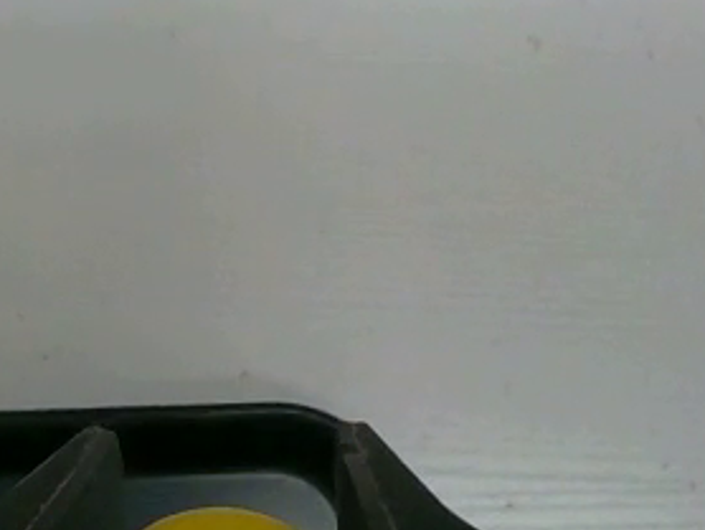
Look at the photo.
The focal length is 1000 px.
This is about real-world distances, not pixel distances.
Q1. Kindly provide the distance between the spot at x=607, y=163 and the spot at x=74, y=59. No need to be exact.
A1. Just about 20 centimetres.

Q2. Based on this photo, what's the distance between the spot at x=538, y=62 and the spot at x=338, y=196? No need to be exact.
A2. Looks like 10 centimetres.

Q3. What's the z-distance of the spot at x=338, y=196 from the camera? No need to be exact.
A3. Maybe 35 centimetres.

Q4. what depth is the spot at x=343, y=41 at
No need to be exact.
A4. 38 centimetres or so.

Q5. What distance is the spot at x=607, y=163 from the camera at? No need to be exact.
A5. Its depth is about 37 centimetres.

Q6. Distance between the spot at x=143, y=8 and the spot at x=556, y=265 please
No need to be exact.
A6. Approximately 18 centimetres.

